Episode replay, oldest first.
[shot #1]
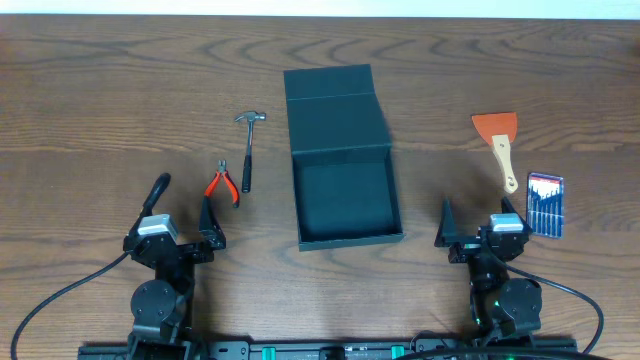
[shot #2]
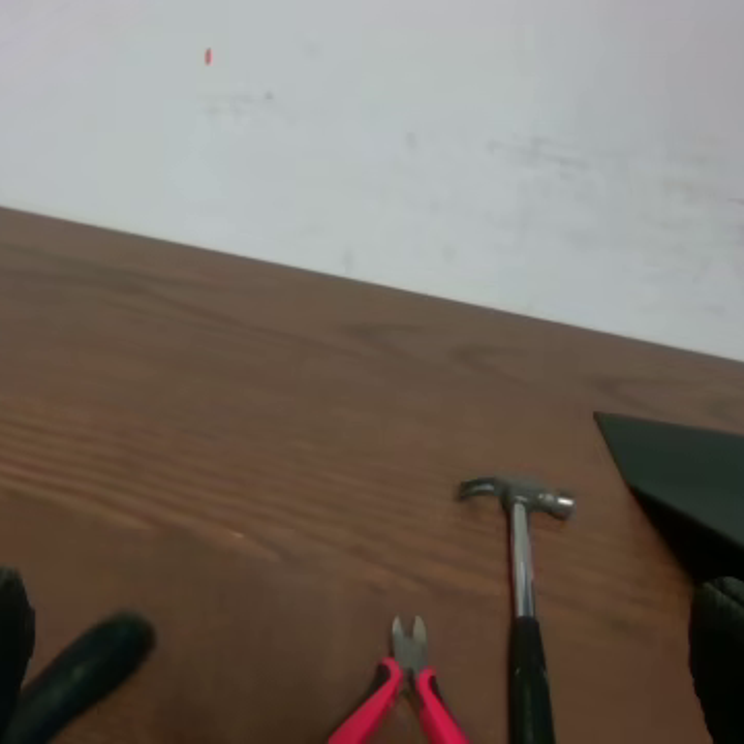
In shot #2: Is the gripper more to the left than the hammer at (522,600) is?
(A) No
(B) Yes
B
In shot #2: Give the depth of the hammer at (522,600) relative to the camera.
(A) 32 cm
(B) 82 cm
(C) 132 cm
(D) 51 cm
A
